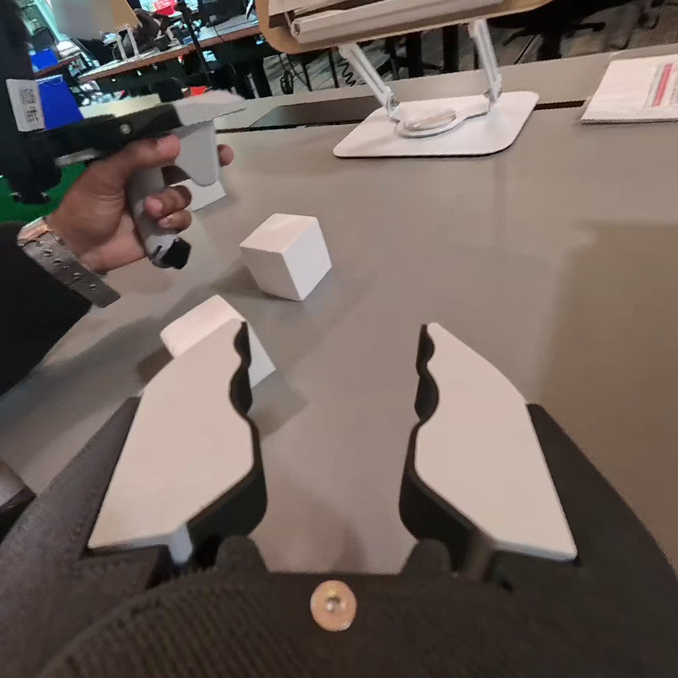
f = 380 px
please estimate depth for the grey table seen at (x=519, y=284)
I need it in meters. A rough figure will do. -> Somewhere near 0.27 meters.
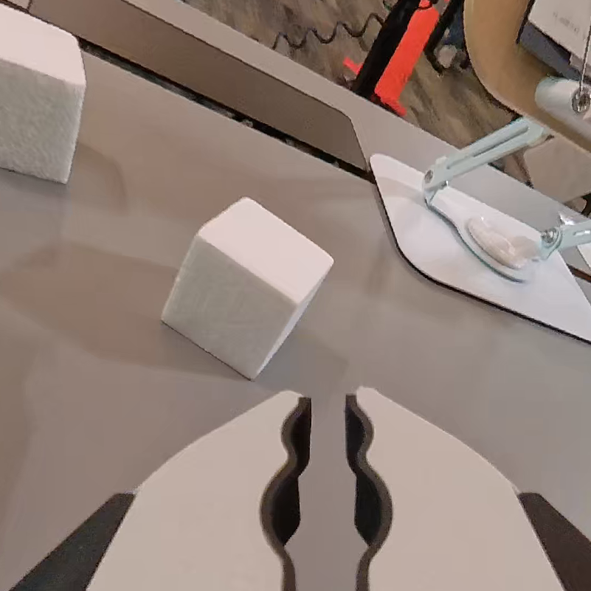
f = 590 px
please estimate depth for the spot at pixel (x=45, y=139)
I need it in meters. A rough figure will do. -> Somewhere near 0.30 meters.
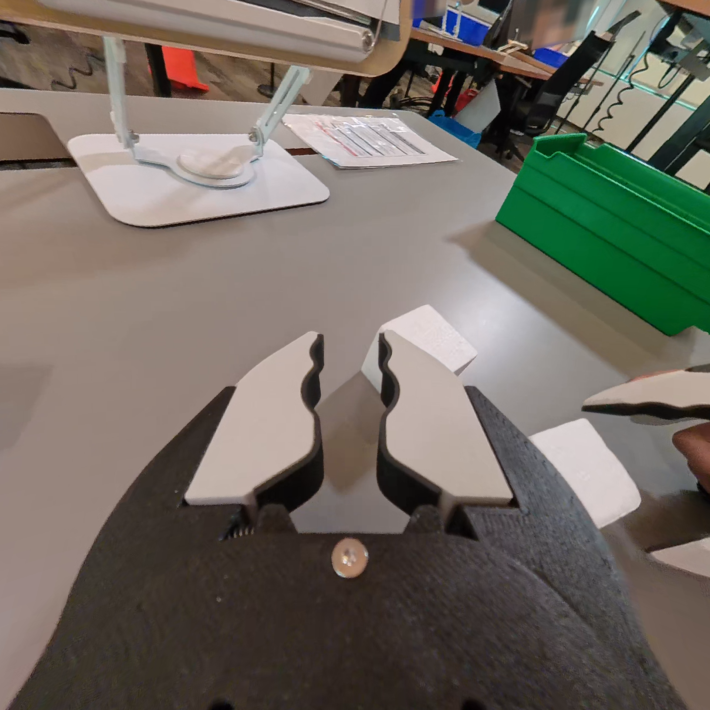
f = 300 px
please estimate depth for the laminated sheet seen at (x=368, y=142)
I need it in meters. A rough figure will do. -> Somewhere near 0.51 meters.
